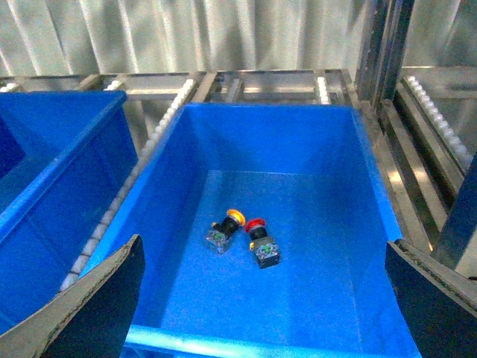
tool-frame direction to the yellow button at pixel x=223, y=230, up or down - down
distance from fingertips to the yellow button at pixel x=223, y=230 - 0.426 meters
